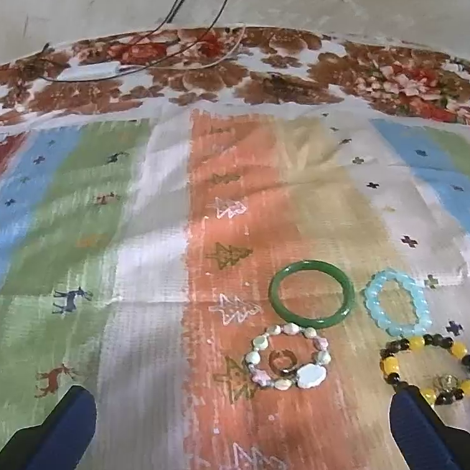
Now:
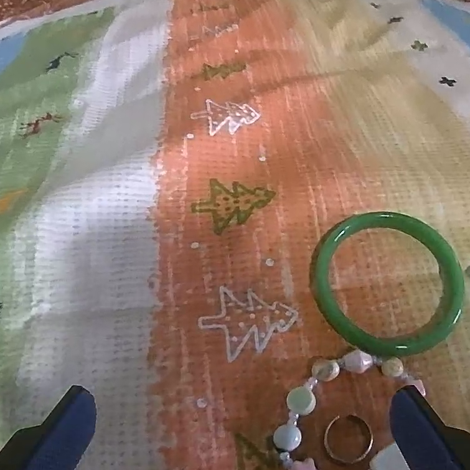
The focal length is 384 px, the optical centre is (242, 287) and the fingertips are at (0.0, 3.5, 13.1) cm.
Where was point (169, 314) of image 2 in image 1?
[193, 304]
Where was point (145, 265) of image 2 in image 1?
[180, 281]
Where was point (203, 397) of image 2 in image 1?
[210, 339]
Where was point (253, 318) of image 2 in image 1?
[237, 308]
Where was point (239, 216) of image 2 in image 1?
[232, 261]
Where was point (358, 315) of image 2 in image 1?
[293, 309]
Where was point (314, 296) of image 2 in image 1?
[270, 300]
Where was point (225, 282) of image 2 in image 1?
[223, 292]
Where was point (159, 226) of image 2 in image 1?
[188, 263]
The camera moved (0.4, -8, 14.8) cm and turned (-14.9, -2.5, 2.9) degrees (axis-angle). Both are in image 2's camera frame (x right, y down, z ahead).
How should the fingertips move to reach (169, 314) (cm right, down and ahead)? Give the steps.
Match in image 1: (193, 304)
Lens distortion: small
With the camera's turn undone = (193, 304) rotated by (14.9, 2.5, -2.9) degrees = (208, 205)
Disparity in y = 205 − 314 = -109 px
Pixels from centre = 205 − 287 = -82 px
Depth = (focal length × move down − pixels from centre × move ahead) / disparity = (384 × (-8) − (-82) × 14.8) / (-109) = (-3072 − (-1213.6)) / (-109) = -1858.4 / (-109) = 17.0 cm
Right of the camera = (x − centre x) × depth / focal length = (169 − 242) × 17.0 / 384 = -3.2 cm
Down from the camera = (y − centre y) × depth / focal length = (314 − 287) × 17.0 / 384 = 1.2 cm
Offset = (right, down, depth) − fingertips = (-3.2, 1.2, 17.0) − (0.0, 3.5, 13.1) = (-3.2, -2.3, 3.9) cm
Between the fingers? no
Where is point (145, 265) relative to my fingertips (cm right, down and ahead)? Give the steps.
Match in image 1: (180, 281)
Lens distortion: small
With the camera's turn undone = (180, 281) rotated by (14.9, 2.5, -2.9) degrees = (192, 182)
Disparity in y = 182 − 265 = -83 px
Pixels from centre = 182 − 287 = -105 px
Depth = (focal length × move down − pixels from centre × move ahead) / disparity = (384 × (-8) − (-105) × 14.8) / (-83) = (-3072 − (-1554)) / (-83) = -1518 / (-83) = 18.3 cm
Right of the camera = (x − centre x) × depth / focal length = (145 − 242) × 18.3 / 384 = -4.6 cm
Down from the camera = (y − centre y) × depth / focal length = (265 − 287) × 18.3 / 384 = -1.0 cm
Offset = (right, down, depth) − fingertips = (-4.6, -1.0, 18.3) − (0.0, 3.5, 13.1) = (-4.6, -4.5, 5.2) cm
Between the fingers? no
